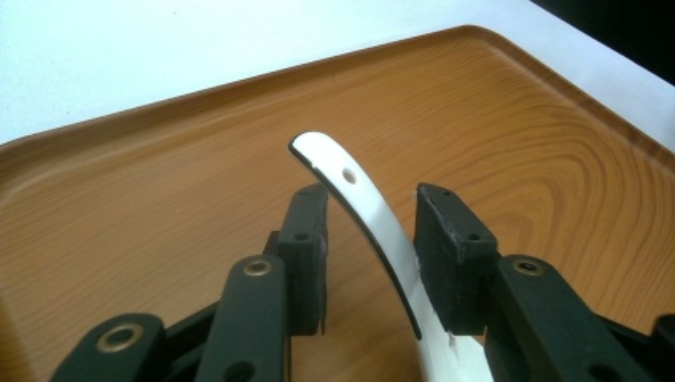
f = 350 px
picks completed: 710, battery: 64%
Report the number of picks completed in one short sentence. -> 710 picks have been completed.
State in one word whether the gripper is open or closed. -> Open
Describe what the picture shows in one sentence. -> A black two-fingered gripper is positioned around a curved white strip with a dark edge and a small hole near its tip, above a brown wood-grain tray on a white surface.
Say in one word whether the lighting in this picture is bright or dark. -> Bright
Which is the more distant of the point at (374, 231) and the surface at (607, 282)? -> The surface at (607, 282)
